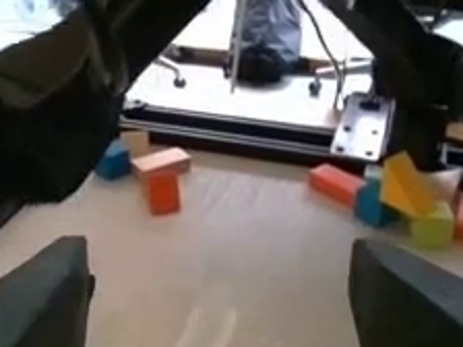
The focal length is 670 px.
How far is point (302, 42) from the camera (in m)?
3.277
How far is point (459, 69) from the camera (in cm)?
62.9
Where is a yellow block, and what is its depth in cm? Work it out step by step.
Pixel: (408, 191)
Opposite edges: (383, 164), (425, 215)
Size in the image = √((425 - 383)² + (215 - 164)²) = 66 px
Physical size ≈ 5.8 cm
Distance from the camera = focal length × physical size / size in the image = 670 × 5.8 / 66 = 58.9 cm
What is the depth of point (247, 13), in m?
3.342
